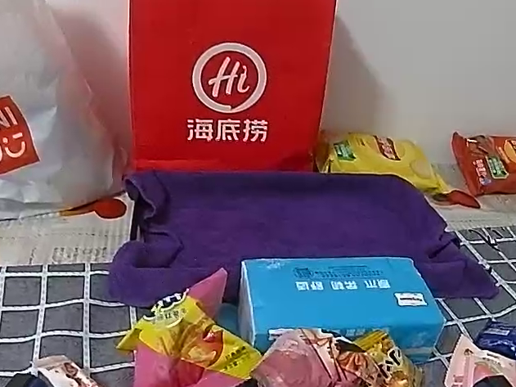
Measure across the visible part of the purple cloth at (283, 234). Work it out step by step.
Physical size: about 33.7 cm
Endpoints: (135, 238), (447, 230)
Size in the image = sqrt((447 - 135)^2 + (238 - 230)^2) = 312 px
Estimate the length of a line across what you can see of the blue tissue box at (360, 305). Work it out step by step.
Physical size: about 16.2 cm
Endpoints: (239, 298), (441, 311)
Size in the image = sqrt((441 - 239)^2 + (311 - 298)^2) = 202 px
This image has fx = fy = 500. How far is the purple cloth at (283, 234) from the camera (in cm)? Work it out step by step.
Distance = focal length * physical size / size in the image = 500 * 33.7 / 312 = 54.0 cm
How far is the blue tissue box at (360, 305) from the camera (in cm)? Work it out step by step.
Distance = focal length * physical size / size in the image = 500 * 16.2 / 202 = 40.1 cm
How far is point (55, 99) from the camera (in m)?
0.485
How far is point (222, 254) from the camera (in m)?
0.518
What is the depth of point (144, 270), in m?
0.428
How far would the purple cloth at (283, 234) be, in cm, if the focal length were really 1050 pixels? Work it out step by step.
Distance = focal length * physical size / size in the image = 1050 * 33.7 / 312 = 113.4 cm
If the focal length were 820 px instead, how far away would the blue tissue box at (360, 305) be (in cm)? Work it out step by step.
Distance = focal length * physical size / size in the image = 820 * 16.2 / 202 = 65.8 cm
